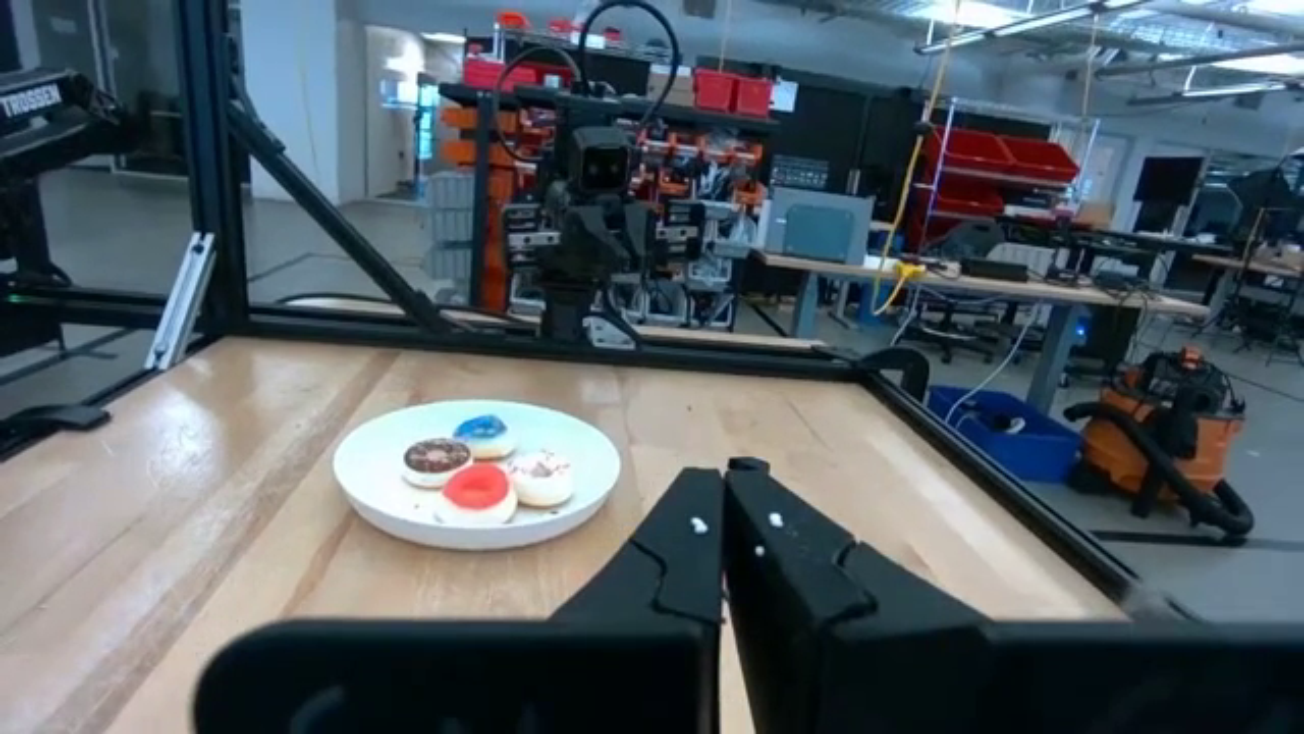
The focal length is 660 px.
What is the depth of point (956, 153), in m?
3.21
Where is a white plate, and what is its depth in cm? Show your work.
Location: (396, 506)
Endpoints: (337, 475), (618, 475)
Span in pixels = 618 - 337 = 281 px
True span ≈ 18.6 cm
Distance = focal length · true span / span in pixels = 660 · 18.6 / 281 = 43.7 cm
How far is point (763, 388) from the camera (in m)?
0.76
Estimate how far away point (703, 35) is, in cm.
472.2
